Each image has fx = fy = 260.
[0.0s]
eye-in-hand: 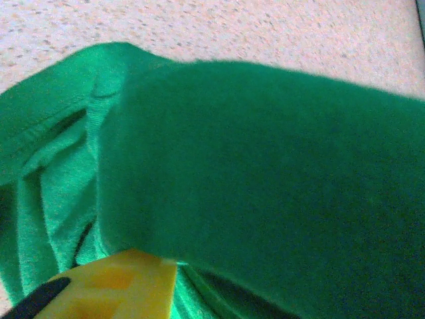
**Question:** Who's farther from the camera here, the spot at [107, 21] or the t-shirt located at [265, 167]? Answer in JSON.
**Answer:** {"estimate": "spot at [107, 21]"}

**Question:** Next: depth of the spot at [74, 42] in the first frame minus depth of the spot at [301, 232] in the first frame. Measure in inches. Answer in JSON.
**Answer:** {"estimate_in": 4.8}

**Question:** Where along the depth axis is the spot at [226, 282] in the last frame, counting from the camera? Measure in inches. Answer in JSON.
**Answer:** {"estimate_in": 3.1}

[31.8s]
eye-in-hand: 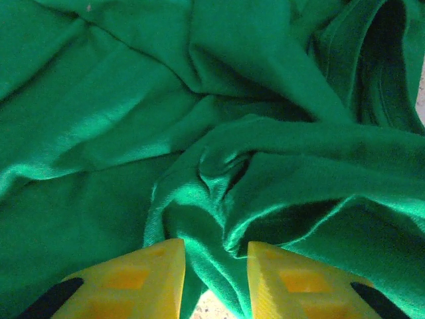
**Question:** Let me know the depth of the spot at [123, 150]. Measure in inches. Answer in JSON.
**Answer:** {"estimate_in": 5.3}

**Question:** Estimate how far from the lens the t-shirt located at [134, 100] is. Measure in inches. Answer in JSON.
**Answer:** {"estimate_in": 5.3}

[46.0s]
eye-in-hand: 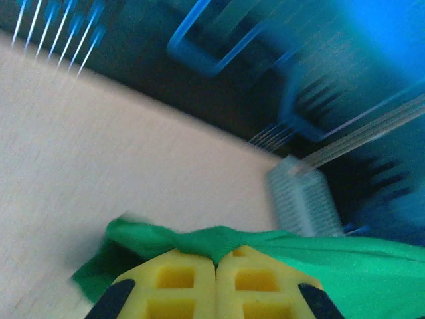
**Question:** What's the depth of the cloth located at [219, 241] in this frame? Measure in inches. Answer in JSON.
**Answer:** {"estimate_in": 3.3}

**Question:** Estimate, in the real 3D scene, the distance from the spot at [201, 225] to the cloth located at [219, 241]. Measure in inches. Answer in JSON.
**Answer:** {"estimate_in": 17.9}

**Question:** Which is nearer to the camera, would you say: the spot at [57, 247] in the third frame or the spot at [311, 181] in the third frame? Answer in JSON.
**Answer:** {"estimate": "spot at [57, 247] in the third frame"}

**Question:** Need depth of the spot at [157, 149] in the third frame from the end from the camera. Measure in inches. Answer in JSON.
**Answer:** {"estimate_in": 3.6}

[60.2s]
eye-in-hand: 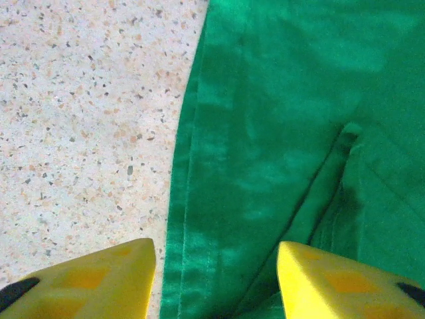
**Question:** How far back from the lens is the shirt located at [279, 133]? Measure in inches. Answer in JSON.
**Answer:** {"estimate_in": 5.5}

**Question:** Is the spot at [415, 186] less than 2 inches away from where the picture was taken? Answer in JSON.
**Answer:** {"estimate": false}

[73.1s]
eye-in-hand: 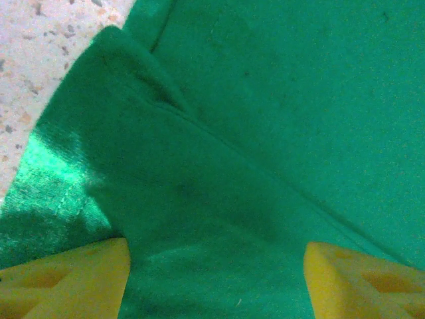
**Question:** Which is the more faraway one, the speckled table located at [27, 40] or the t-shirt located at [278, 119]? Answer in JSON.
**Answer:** {"estimate": "t-shirt"}

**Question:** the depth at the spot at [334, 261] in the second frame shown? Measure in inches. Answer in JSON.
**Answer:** {"estimate_in": 3.6}

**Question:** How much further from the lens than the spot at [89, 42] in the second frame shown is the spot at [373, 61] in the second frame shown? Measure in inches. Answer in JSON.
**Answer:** {"estimate_in": 1.2}

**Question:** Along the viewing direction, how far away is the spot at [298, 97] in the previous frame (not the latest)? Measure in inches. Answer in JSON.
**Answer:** {"estimate_in": 5.5}

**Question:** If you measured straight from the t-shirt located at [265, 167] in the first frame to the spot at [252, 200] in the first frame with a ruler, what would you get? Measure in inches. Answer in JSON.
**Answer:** {"estimate_in": 0.4}

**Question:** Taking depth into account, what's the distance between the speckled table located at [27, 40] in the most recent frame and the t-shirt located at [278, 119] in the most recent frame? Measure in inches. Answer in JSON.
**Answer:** {"estimate_in": 3.5}

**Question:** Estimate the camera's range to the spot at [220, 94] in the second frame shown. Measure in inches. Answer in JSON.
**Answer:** {"estimate_in": 6.0}

